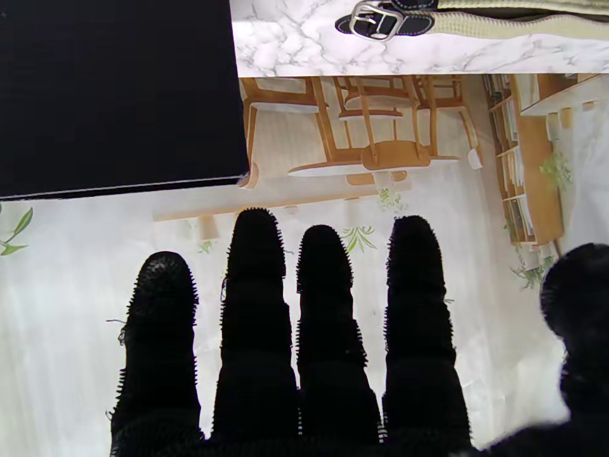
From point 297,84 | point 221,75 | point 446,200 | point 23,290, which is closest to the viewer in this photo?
point 221,75

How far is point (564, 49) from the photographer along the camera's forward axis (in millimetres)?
446

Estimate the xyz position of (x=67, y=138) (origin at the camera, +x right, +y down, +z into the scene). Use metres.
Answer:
(-0.108, -0.041, 0.167)

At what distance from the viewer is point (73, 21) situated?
162 mm

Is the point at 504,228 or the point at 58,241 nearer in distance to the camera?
the point at 58,241

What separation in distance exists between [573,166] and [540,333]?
1.685 ft

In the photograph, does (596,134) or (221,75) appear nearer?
(221,75)

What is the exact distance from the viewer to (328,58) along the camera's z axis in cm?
42.9

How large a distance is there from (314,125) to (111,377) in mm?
522

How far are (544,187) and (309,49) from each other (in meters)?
0.855

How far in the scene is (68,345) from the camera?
51.9 centimetres

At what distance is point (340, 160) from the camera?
2.160 ft

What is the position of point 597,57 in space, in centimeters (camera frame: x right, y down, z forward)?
(44.0, -25.7, 48.4)

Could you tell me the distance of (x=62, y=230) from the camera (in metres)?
0.522

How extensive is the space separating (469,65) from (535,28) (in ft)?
0.489

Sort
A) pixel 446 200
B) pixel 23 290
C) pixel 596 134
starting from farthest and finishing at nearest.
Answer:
pixel 596 134 > pixel 446 200 > pixel 23 290

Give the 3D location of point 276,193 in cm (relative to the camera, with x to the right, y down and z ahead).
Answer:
(-4.6, -6.0, 61.0)

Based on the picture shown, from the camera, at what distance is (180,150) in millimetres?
178

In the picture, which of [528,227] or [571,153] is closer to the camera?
[528,227]

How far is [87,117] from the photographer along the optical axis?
16.8 cm

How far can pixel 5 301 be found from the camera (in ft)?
1.647

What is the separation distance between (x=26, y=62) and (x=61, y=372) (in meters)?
0.503

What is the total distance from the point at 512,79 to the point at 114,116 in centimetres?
101.0
